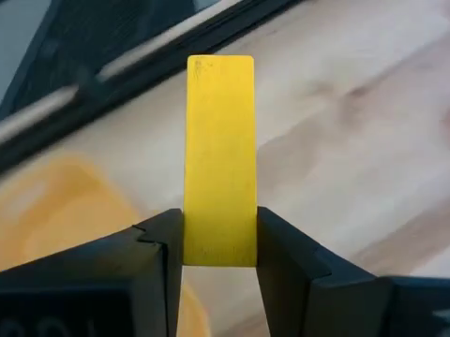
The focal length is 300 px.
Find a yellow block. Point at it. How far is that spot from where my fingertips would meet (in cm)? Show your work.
Where the fingertips would meet: at (214, 224), depth ≈ 11.0 cm
Yellow block: at (219, 193), depth ≈ 9.7 cm
Forward = object depth - fingertip depth = 9.7 - 11.0 = -1.3 cm
Right of the fingertips ≈ 0.0 cm
Down from the fingertips ≈ -1.2 cm
Straight-line distance = √(forward² + right² + down²) = √((-1.3)² + 0.0² + (-1.2)²) = 1.8 cm
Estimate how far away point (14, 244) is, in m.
0.218
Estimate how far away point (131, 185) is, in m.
0.243
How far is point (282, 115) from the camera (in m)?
0.247
